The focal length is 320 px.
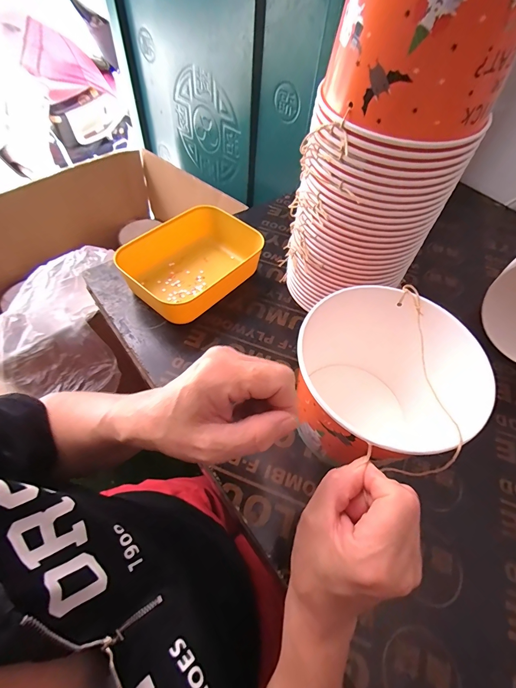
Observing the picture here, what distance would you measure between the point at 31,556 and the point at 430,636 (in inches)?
12.71

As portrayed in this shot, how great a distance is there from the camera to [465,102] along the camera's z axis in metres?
0.25

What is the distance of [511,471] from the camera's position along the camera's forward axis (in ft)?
1.18

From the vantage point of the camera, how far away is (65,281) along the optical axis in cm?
56.1

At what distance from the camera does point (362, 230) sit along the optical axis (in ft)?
1.21

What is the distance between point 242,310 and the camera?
0.47m

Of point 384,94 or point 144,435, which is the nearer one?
point 144,435

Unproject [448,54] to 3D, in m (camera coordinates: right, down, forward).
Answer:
(0.135, -0.204, 0.226)

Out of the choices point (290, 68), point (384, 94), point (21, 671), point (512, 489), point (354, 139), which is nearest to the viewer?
point (21, 671)

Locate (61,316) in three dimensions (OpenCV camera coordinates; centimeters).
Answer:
(-32.3, -4.6, 52.6)

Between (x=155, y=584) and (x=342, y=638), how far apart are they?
14.5cm

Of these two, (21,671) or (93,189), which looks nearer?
(21,671)

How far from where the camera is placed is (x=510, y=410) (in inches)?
15.67

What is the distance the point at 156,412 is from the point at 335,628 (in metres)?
0.19

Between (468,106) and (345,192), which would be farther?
(345,192)

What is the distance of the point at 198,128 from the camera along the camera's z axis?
869 millimetres

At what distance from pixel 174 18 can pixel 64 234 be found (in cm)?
64.0

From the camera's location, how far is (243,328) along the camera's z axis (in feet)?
1.48

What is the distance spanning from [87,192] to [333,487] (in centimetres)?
108.3

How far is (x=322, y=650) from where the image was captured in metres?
0.22

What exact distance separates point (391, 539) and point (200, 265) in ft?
1.44

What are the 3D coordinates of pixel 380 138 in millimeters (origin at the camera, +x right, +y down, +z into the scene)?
(104, -176, 274)

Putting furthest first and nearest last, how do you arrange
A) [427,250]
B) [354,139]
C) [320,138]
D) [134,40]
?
[134,40] → [427,250] → [320,138] → [354,139]
